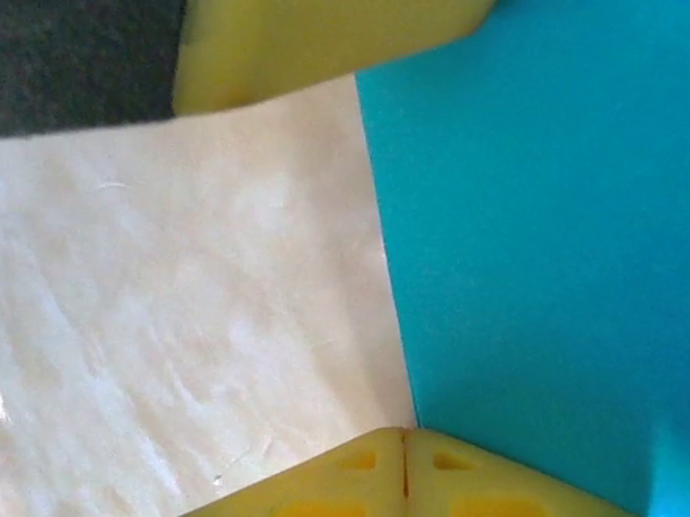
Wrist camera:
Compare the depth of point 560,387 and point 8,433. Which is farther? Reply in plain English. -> Between point 560,387 and point 8,433, the greater distance from the camera belongs to point 8,433.
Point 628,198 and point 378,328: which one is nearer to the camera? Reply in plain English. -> Between point 628,198 and point 378,328, the one more in the foreground is point 628,198.
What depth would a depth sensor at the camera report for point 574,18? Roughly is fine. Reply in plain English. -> Point 574,18 appears at a camera distance of 6 centimetres.
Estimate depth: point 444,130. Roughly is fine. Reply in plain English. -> From the lens, point 444,130 is about 8 centimetres away.
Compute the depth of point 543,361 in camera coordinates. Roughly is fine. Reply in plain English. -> In this image, the depth of point 543,361 is roughly 8 centimetres.
